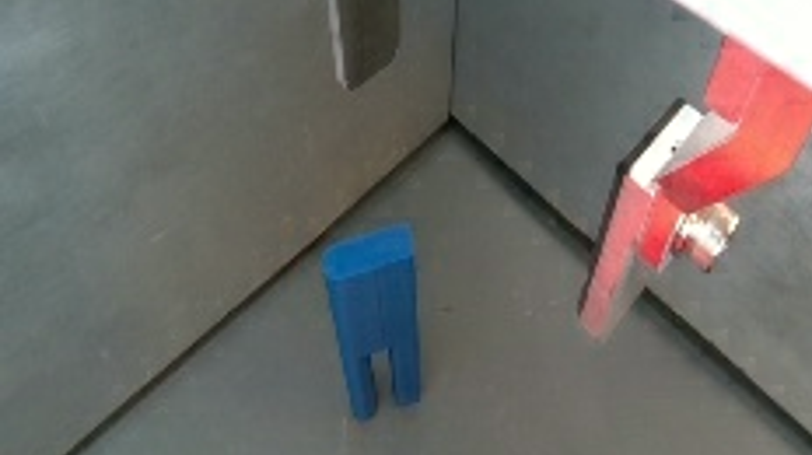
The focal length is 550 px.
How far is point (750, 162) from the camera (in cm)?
9.2
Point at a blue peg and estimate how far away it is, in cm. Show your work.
Pixel: (372, 281)
Opposite edges: (337, 329), (413, 316)
Apparent size = sqrt((413 - 337)**2 + (329 - 316)**2) = 77 px
Physical size ~ 3.6 cm
Distance = focal length * physical size / apparent size = 550 * 3.6 / 77 = 25.7 cm
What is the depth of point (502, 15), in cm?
39.3
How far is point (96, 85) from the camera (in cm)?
29.4
